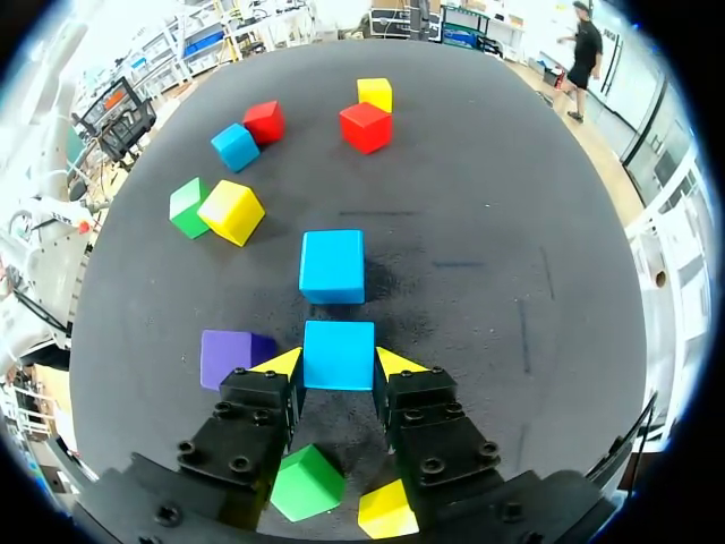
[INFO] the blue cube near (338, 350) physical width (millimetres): 30
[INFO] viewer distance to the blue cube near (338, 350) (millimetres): 94
